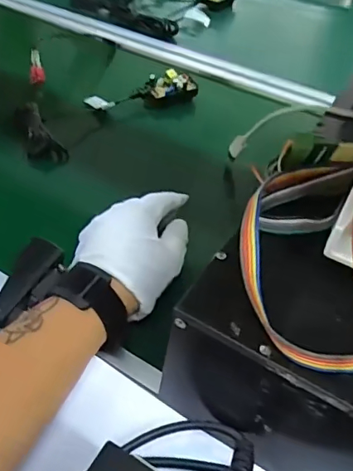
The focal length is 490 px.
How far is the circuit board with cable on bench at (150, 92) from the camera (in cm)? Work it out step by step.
Endpoints: (93, 109), (192, 78)
Real size ~ 12.3 cm
Size in the image = sqrt((192 - 93)**2 + (109 - 78)**2) = 104 px
Depth = focal length * real size / size in the image = 490 * 12.3 / 104 = 58.0 cm
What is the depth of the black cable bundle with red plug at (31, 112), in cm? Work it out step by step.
Endpoints: (31, 48), (64, 163)
Real size ~ 13.5 cm
Size in the image = sqrt((64 - 31)**2 + (163 - 48)**2) = 120 px
Depth = focal length * real size / size in the image = 490 * 13.5 / 120 = 55.1 cm
